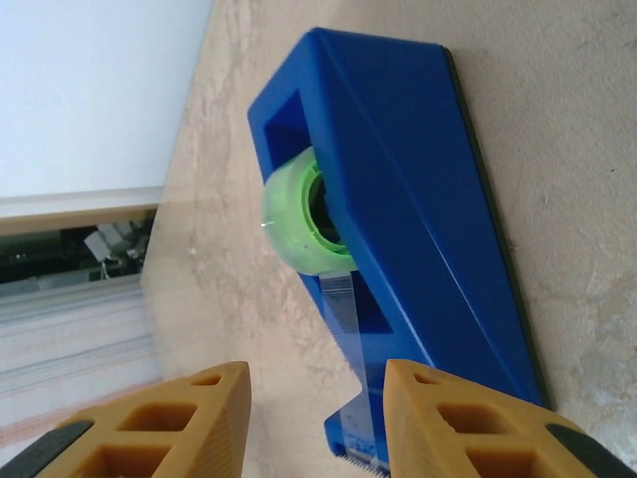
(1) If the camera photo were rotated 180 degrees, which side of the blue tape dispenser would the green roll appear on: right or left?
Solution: right
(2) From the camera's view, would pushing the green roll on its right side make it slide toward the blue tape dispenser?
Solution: no
